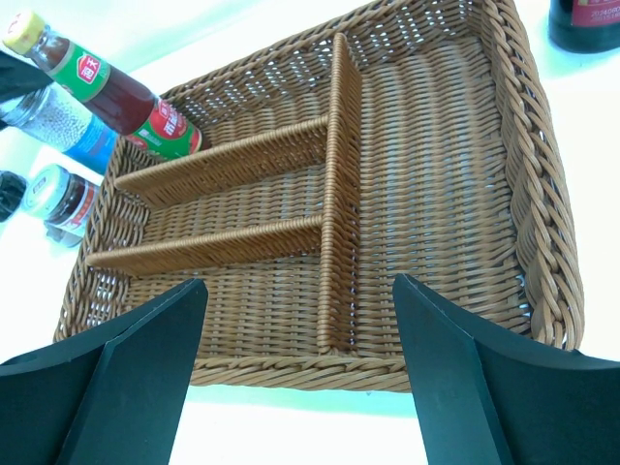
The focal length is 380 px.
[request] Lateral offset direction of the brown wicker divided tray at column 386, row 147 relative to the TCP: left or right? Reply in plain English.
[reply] Pretty sure it's right.
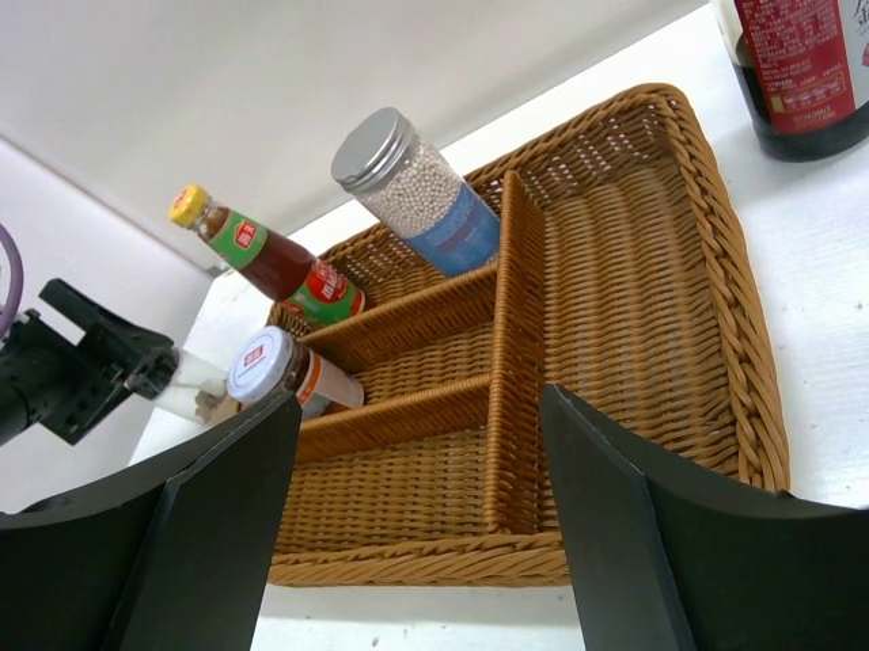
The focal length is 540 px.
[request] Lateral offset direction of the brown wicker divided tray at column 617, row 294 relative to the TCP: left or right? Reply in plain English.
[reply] Pretty sure it's right.
